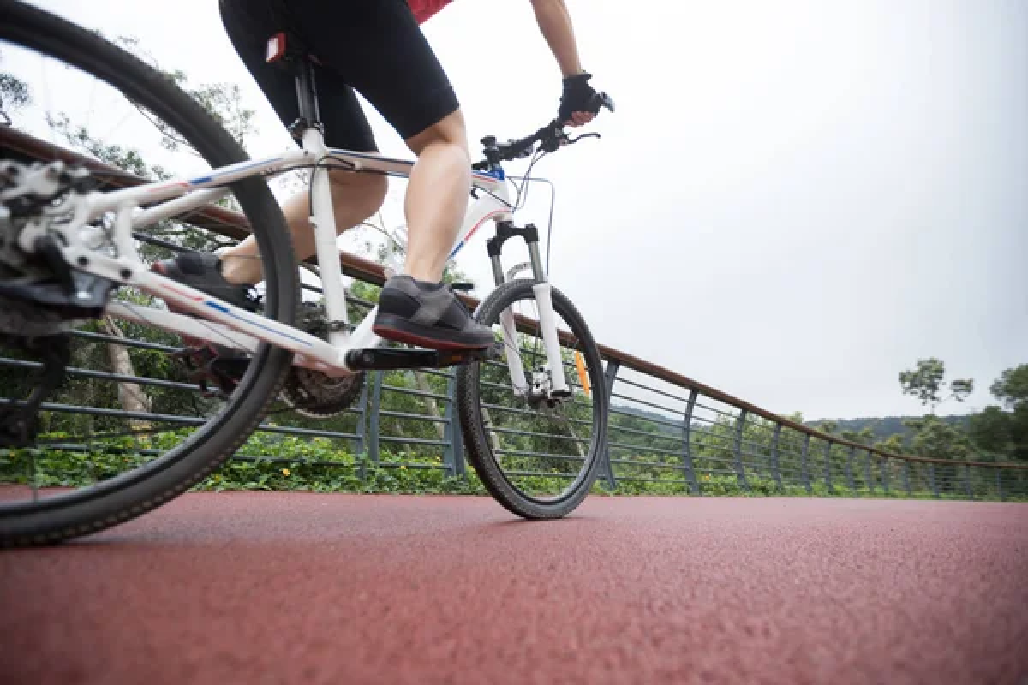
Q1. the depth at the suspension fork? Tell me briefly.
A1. About 5.6 feet.

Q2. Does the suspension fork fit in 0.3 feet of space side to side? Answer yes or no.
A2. No.

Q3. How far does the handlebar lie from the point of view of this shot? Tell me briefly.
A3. Estimated at 5.4 feet.

